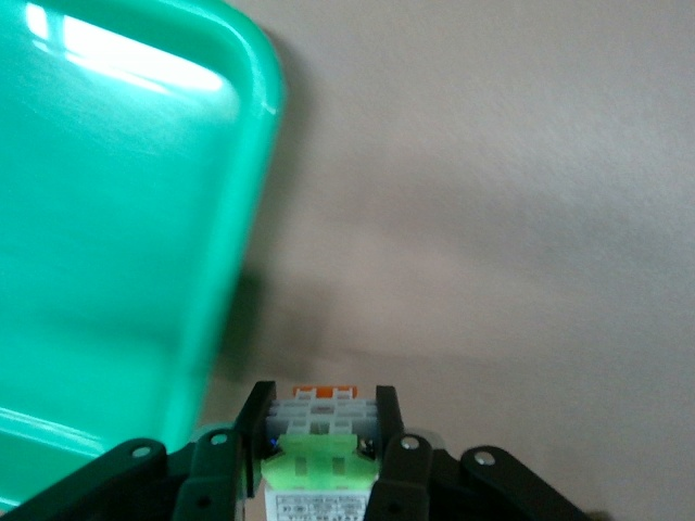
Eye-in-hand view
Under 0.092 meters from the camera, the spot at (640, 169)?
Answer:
no
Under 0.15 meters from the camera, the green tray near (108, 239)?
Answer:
no
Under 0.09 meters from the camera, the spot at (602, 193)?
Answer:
no
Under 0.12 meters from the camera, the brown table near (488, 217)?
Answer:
no
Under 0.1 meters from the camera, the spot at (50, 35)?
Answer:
no
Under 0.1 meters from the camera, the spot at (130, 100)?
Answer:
no
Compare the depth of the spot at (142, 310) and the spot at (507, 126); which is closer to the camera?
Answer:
the spot at (507, 126)
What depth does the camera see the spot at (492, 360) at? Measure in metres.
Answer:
roughly 0.205 meters
